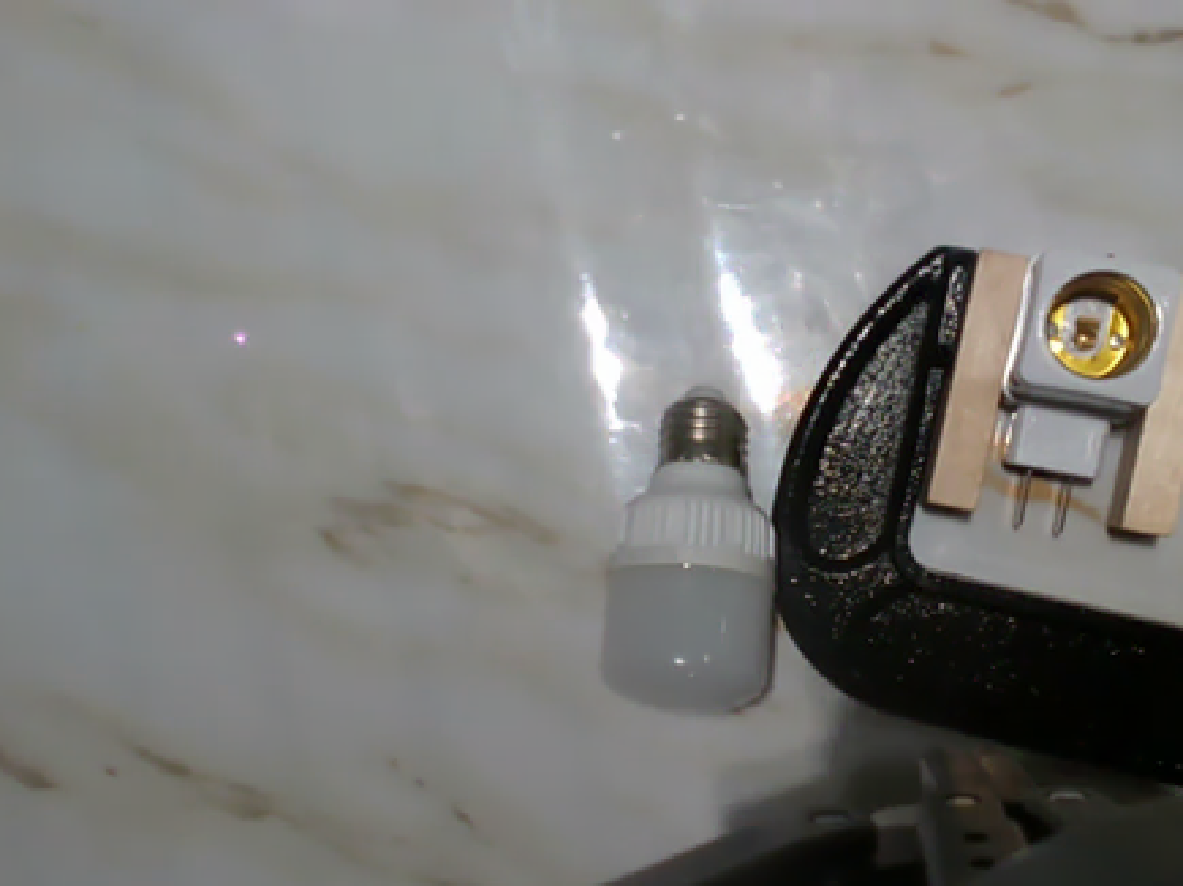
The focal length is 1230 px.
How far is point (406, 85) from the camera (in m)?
0.39
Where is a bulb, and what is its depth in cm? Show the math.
Location: (689, 637)
Endpoints: (683, 707), (706, 390)
Size in the image = sqrt((706 - 683)^2 + (707 - 390)^2) = 318 px
Actual size: about 9.7 cm
Distance = focal length * actual size / size in the image = 1230 * 9.7 / 318 = 37.5 cm
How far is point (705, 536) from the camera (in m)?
0.34
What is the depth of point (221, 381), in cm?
38.7
